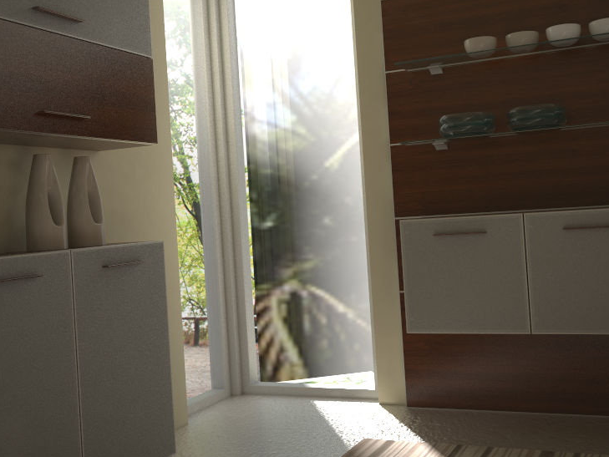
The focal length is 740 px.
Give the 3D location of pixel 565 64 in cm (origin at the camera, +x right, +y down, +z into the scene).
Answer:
(131, -82, 363)

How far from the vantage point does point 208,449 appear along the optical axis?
3.64 metres

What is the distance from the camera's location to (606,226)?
3.23 metres

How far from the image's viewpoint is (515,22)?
3.73 m

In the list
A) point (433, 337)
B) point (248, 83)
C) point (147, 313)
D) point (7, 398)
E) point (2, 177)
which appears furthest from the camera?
point (248, 83)

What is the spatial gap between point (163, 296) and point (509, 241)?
162 cm

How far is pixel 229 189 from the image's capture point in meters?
4.68

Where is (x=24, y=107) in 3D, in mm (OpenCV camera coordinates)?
(-1009, -439, 2734)

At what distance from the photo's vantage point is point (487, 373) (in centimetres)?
388

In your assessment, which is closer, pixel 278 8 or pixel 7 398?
pixel 7 398

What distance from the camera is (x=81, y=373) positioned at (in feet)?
9.64

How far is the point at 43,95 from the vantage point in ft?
9.24

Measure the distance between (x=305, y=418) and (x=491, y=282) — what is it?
129 centimetres

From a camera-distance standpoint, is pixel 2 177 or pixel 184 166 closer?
pixel 2 177

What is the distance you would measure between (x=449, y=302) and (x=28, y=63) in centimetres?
214

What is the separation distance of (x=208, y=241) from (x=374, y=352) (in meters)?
1.21

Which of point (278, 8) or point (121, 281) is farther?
point (278, 8)

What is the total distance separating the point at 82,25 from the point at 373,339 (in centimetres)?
234

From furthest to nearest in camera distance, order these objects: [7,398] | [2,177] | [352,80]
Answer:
[352,80] → [2,177] → [7,398]

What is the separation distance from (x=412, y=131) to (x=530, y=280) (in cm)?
107

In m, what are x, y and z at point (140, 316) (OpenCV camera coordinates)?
(-0.70, 0.38, 3.26)

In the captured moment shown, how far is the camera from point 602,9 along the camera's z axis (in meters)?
3.53

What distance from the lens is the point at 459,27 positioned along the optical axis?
3856mm
